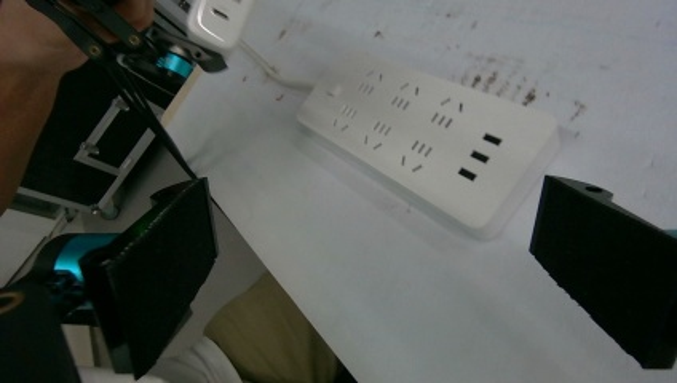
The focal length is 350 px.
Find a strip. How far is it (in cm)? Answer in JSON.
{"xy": [431, 147], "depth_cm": 24.9}
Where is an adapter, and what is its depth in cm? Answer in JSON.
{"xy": [214, 18], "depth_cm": 19.3}
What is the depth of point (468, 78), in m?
0.285
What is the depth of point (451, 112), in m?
0.250
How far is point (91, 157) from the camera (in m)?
1.833
